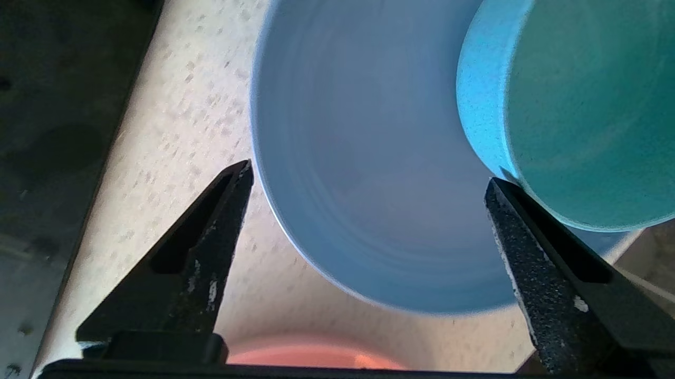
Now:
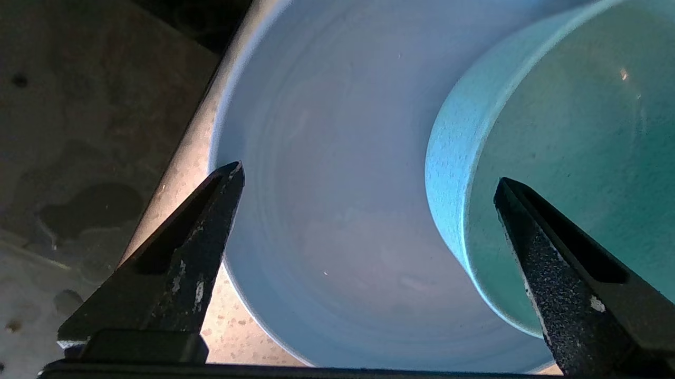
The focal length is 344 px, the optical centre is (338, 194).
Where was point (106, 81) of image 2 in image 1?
[50, 18]
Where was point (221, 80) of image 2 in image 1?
[168, 13]
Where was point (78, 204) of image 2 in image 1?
[41, 148]
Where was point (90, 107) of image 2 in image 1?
[38, 46]
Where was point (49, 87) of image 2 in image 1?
out of view
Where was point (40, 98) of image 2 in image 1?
out of view
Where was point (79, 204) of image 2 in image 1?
[41, 148]
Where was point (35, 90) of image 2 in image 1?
out of view
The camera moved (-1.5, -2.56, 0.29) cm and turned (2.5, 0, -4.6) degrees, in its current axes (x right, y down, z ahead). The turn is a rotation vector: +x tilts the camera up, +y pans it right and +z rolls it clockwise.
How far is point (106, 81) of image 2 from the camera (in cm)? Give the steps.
Same point in image 1: (50, 18)
Lens distortion: small
Corrected for the turn = (50, 18) rotated by (-2.5, 0, 4.6) degrees = (71, 15)
Parallax in y = 15 - 81 = -66 px
Pixels from centre = 15 - 194 = -179 px
Depth = (focal length * move down - pixels from centre * move ahead) / parallax = (344 * (-2.56) - (-179) * 0.29) / (-66) = (-880.64 - (-51.91)) / (-66) = -828.73 / (-66) = 12.6 cm
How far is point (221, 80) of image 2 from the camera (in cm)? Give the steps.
Same point in image 1: (168, 13)
Lens distortion: small
Corrected for the turn = (168, 13) rotated by (-2.5, 0, 4.6) degrees = (186, 19)
Parallax in y = 19 - 80 = -61 px
Pixels from centre = 19 - 194 = -175 px
Depth = (focal length * move down - pixels from centre * move ahead) / parallax = (344 * (-2.56) - (-175) * 0.29) / (-61) = (-880.64 - (-50.75)) / (-61) = -829.89 / (-61) = 13.6 cm
